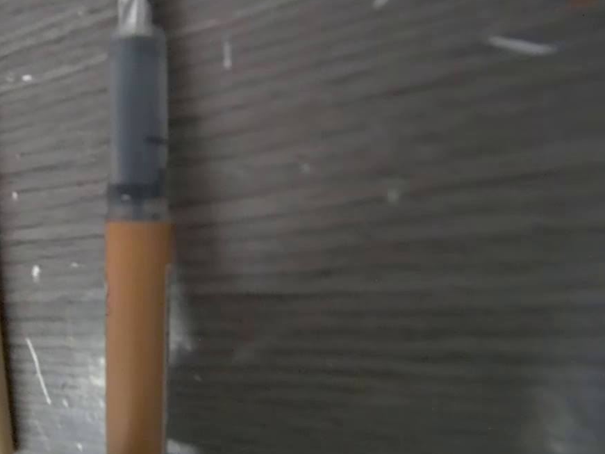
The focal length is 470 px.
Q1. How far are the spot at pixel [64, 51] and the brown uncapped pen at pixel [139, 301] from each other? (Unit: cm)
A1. 4.9

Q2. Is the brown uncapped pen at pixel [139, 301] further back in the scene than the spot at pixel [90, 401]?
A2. Nope

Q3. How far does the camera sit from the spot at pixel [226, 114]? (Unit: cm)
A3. 8.2

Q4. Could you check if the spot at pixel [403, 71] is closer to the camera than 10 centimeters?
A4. Yep

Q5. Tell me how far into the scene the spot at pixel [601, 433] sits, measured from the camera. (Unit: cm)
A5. 8.8

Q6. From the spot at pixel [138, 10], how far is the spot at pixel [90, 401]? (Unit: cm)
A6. 8.0

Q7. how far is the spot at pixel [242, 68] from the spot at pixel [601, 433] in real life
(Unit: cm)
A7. 7.4

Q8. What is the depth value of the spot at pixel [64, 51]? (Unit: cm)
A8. 8.1

